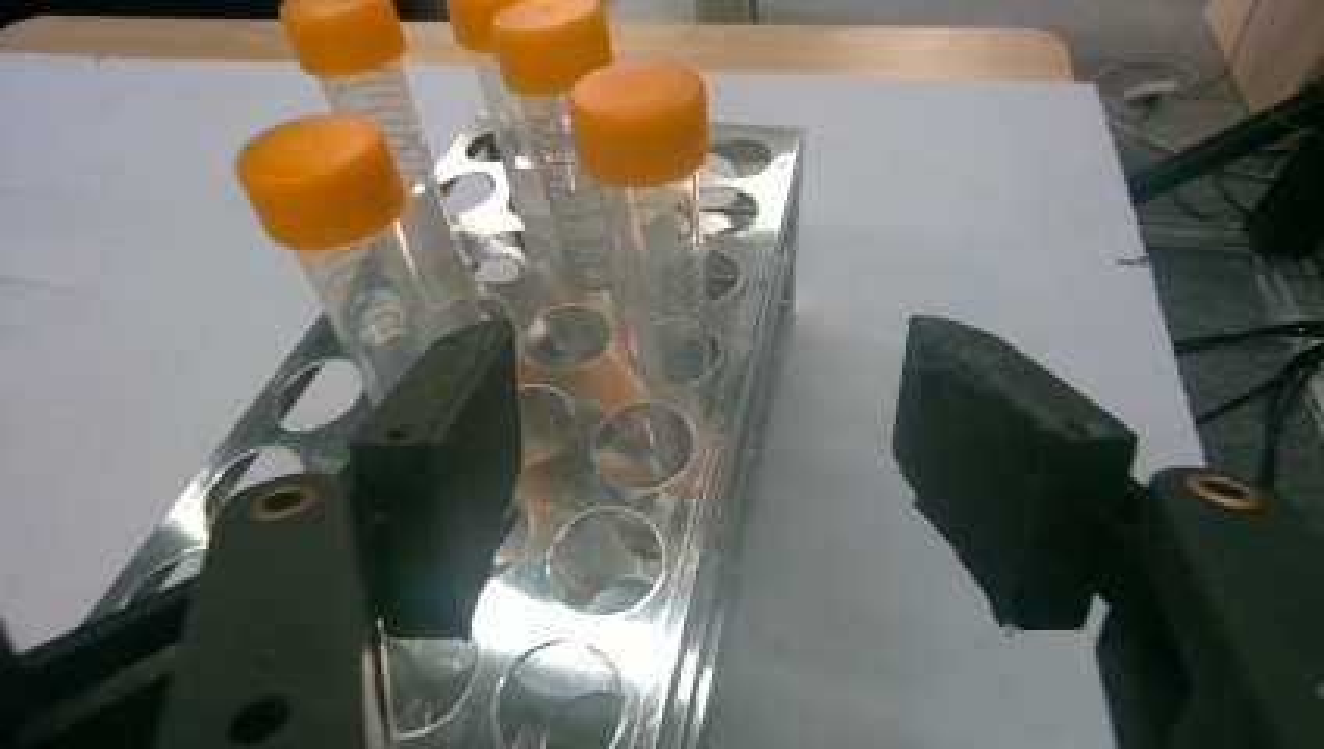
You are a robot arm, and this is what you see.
Measure the straight-line distance from the orange-capped tube at (635, 101) to the orange cap at (320, 179).
Answer:
4.5 centimeters
Find the true width of the orange cap at (320, 179).
Answer:
2.0 centimeters
Estimate how far from the lens the orange cap at (320, 179) is.
Answer:
9.2 centimeters
What's the camera depth reading for the orange-capped tube at (635, 101)?
Answer:
9.7 centimeters
